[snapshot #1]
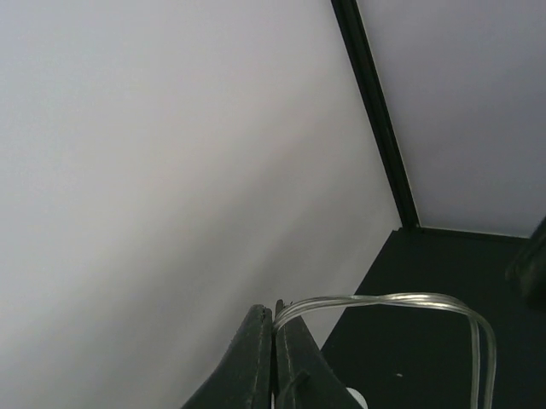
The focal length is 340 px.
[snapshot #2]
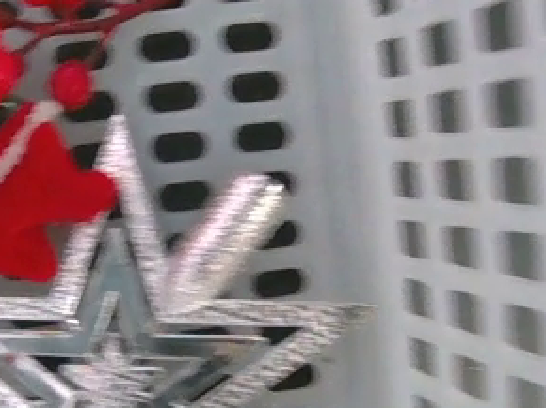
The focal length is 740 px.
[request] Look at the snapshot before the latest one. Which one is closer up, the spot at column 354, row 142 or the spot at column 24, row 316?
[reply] The spot at column 24, row 316
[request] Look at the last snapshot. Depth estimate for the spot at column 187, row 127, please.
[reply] ~6 inches
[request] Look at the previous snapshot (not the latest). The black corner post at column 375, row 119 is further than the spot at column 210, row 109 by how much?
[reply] ~10 inches
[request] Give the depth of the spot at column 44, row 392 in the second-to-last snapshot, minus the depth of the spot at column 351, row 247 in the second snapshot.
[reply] 5 inches
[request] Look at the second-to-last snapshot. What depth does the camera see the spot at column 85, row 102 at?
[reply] ~12 inches
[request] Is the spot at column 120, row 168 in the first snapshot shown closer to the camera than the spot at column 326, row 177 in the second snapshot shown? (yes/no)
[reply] No
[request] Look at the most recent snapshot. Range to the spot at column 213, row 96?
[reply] ~6 inches
